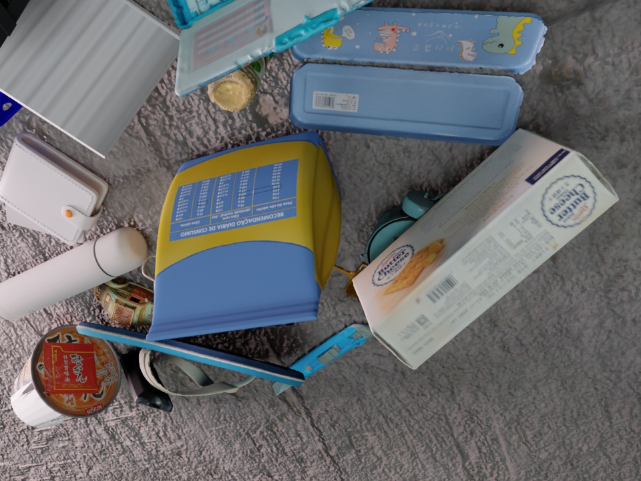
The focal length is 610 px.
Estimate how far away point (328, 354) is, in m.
0.750
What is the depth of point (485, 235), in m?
0.495
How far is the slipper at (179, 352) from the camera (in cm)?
74.4
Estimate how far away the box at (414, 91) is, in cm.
54.3
